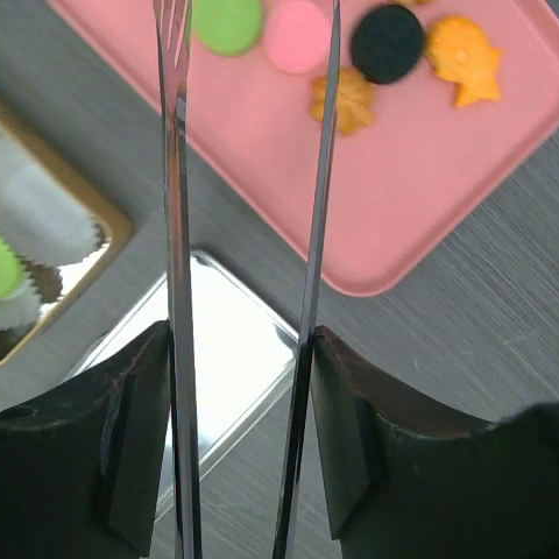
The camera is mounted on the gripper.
Input: In which direction and by how much should the end effector translate sideways to align with the green cookie @ (226, 21)?
Output: Maybe 0.5 in to the left.
Input: How far ahead along the tool axis is the green cookie @ (226, 21) from the TCP?
Output: About 8.5 in, forward only.
Input: Should the hand be moved left or right to match up with the black cookie @ (386, 41)?
Output: right
Input: What's the remaining forward stroke to the black cookie @ (386, 41)?
Output: 8.3 in from the fingertips.
